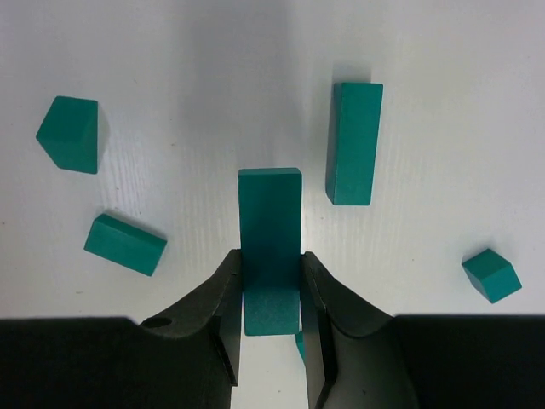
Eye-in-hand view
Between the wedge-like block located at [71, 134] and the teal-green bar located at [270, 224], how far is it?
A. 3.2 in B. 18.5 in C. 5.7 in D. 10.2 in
C. 5.7 in
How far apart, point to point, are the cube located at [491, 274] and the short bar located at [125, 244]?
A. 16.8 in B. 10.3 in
B. 10.3 in
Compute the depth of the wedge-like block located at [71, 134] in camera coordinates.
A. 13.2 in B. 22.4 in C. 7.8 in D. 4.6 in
C. 7.8 in
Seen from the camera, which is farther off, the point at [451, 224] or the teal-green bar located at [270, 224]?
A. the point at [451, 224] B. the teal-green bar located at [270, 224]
A. the point at [451, 224]
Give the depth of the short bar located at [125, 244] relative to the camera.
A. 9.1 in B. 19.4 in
A. 9.1 in
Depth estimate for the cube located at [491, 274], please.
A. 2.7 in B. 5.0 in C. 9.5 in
C. 9.5 in
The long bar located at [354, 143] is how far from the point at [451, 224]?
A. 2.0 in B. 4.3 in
B. 4.3 in
